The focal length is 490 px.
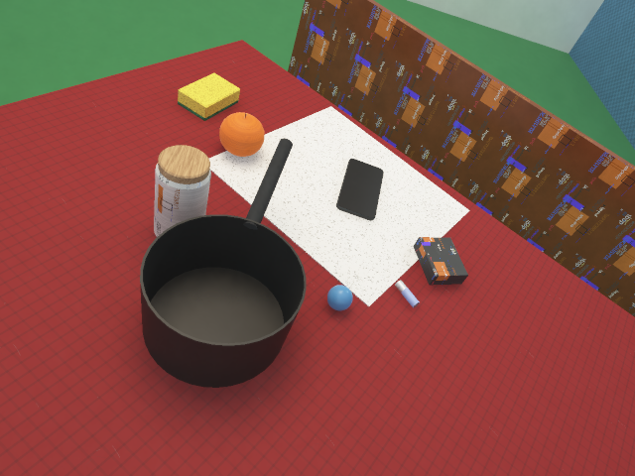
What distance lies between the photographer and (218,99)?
3.225 ft

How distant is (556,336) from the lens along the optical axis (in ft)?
2.77

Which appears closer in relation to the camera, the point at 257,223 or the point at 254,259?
the point at 257,223

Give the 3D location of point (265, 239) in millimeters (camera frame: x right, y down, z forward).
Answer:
(-73, 2, 696)

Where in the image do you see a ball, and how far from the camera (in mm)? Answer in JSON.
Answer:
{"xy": [339, 297], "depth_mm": 735}

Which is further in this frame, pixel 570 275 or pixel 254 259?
pixel 570 275

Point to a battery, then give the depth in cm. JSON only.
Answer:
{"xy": [407, 294], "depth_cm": 80.5}

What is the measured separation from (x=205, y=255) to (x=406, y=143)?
2.667 ft

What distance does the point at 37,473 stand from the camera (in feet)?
1.74

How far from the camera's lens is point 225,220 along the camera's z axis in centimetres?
68.3

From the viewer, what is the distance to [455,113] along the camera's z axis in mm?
1226

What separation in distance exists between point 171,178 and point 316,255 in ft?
0.90

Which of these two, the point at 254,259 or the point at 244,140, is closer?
the point at 254,259

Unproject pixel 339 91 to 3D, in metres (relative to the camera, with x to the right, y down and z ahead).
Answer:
(0.065, -0.427, 1.420)

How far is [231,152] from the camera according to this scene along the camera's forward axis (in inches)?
35.79

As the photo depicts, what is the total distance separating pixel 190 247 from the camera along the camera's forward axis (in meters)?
0.70

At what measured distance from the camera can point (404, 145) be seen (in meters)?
1.37

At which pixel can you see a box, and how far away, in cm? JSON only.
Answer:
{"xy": [440, 261], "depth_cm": 85.1}

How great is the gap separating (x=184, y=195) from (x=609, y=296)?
3.569 feet

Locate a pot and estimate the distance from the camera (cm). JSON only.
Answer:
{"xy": [221, 293], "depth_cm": 72.6}

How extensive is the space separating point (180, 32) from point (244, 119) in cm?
199.2
